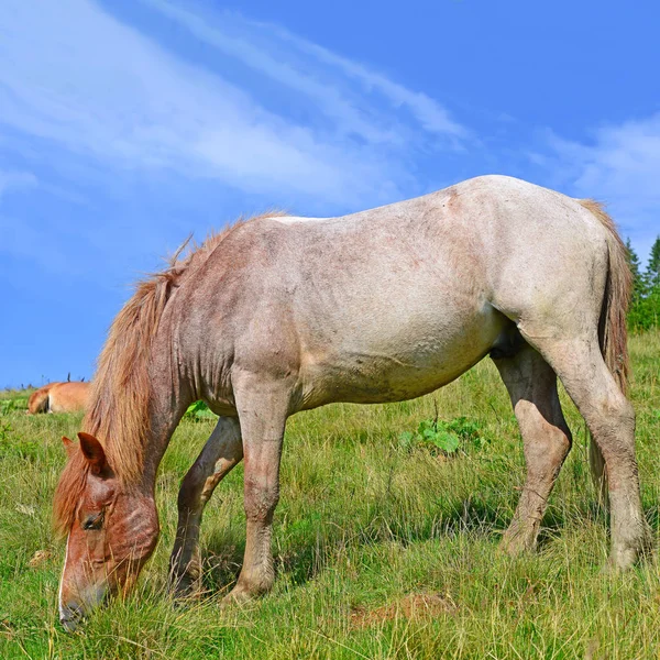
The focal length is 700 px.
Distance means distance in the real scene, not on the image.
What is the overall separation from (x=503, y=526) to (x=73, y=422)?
7515mm

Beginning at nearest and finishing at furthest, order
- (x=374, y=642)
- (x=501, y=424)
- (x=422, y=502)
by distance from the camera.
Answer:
(x=374, y=642) → (x=422, y=502) → (x=501, y=424)

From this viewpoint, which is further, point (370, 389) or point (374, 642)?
point (370, 389)

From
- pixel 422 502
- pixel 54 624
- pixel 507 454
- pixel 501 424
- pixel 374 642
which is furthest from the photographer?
pixel 501 424

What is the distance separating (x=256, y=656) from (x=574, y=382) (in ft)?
7.81

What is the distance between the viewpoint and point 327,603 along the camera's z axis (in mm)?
3631

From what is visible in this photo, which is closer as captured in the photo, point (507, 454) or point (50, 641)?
point (50, 641)

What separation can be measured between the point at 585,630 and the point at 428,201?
2.66 m

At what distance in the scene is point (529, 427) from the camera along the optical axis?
183 inches

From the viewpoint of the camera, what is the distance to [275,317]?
4.29 m

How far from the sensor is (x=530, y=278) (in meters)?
4.16

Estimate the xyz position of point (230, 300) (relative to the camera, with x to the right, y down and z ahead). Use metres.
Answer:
(-0.63, -0.18, 4.40)

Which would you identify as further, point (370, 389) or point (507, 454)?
point (507, 454)

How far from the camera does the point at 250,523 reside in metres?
4.26

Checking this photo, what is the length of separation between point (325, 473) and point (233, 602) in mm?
2295

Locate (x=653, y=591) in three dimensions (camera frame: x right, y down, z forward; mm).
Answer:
(1541, 1243, 3328)

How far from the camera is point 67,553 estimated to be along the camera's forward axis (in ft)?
13.1

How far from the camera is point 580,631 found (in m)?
2.92

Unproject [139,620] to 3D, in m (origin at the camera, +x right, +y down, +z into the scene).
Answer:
(-0.90, 1.38, 3.31)

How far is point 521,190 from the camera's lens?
14.6 feet

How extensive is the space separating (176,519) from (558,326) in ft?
10.5

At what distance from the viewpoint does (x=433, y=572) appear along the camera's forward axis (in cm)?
386

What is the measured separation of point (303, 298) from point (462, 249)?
102cm
